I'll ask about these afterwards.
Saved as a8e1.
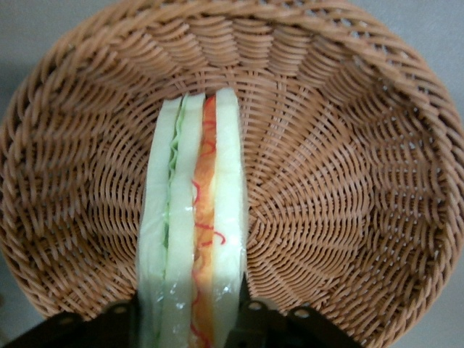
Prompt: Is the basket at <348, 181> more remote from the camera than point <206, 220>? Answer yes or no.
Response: yes

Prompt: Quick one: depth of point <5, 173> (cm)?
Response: Close to 15.7 centimetres.

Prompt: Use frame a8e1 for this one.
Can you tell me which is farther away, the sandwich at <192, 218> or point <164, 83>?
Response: Point <164, 83> sits farther back.

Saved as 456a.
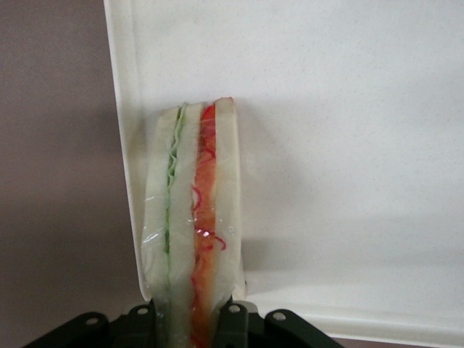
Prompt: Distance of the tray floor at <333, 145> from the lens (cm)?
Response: It's about 17.5 centimetres away.

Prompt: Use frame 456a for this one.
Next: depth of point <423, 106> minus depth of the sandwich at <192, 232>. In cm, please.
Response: It's 3.3 centimetres deeper.

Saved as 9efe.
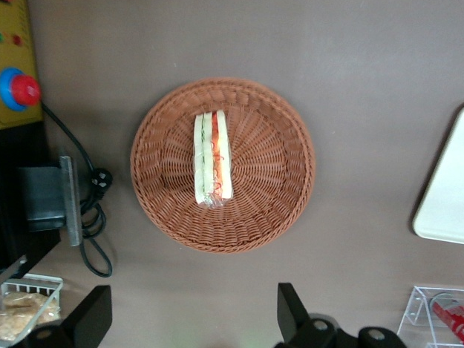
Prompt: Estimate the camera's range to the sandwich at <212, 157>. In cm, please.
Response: 41.2 centimetres.

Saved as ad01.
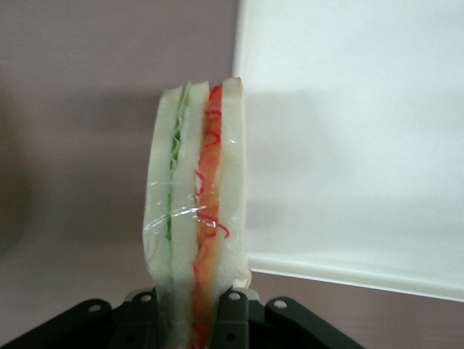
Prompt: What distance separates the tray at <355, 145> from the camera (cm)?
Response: Roughly 22.9 centimetres.

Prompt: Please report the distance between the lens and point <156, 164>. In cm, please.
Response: Depth: 12.6 centimetres.

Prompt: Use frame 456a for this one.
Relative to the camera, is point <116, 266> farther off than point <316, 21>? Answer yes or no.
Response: yes

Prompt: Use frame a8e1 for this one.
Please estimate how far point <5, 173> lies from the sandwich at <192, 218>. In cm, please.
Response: They're about 11.6 centimetres apart.

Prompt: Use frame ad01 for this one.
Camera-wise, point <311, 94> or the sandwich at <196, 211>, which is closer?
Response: The sandwich at <196, 211>, it seems.

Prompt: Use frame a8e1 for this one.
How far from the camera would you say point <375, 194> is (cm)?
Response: Depth: 20.8 centimetres.

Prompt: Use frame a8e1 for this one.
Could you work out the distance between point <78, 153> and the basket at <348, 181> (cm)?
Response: About 18.9 centimetres apart.

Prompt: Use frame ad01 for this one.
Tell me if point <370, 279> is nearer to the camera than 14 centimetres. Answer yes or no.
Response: no

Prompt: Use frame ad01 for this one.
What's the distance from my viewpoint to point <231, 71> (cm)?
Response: Maybe 21.9 centimetres.

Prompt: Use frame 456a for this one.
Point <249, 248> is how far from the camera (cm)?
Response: Approximately 20.7 centimetres.

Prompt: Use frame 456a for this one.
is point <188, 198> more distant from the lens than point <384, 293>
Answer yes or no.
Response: no

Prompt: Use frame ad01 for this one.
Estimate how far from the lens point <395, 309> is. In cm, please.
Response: Somewhere near 29.1 centimetres.

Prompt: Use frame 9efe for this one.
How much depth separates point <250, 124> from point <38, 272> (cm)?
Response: Estimated 10.8 centimetres.

